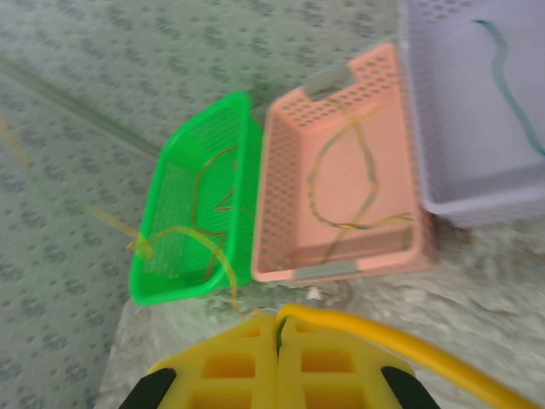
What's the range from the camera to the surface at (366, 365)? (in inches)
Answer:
2.5 inches
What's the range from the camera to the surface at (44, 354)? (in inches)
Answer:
27.1 inches
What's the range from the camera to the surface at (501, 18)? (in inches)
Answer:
16.7 inches
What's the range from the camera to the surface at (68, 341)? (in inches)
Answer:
28.5 inches
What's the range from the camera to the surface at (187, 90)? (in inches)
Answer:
29.4 inches
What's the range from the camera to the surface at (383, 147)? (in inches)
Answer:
18.3 inches
